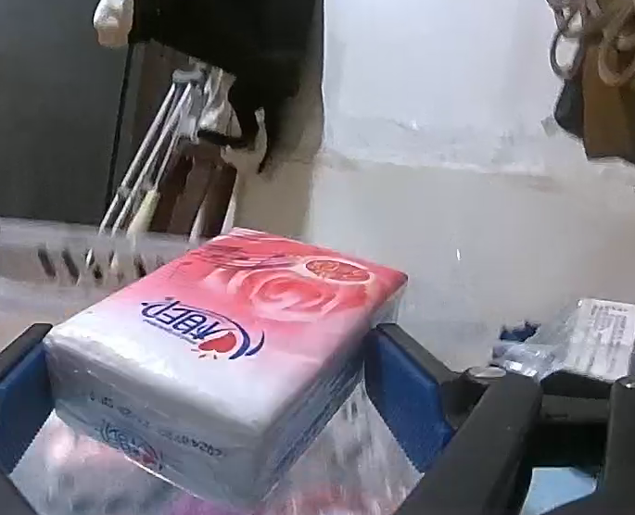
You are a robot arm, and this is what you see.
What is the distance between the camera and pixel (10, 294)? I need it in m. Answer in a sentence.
The depth of pixel (10, 294) is 0.266 meters.
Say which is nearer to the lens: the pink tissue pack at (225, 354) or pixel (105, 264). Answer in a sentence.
Looking at the pink tissue pack at (225, 354) and pixel (105, 264), what sits nearer the lens is the pink tissue pack at (225, 354).
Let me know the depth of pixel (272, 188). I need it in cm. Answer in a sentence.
The distance between the lens and pixel (272, 188) is 164.0 centimeters.
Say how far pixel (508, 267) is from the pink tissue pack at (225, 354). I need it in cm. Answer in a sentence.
Pixel (508, 267) and the pink tissue pack at (225, 354) sit about 95.2 centimeters from each other.
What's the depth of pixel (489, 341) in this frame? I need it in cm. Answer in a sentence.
The range from the camera to pixel (489, 341) is 104.7 centimeters.
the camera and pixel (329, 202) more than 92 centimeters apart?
yes
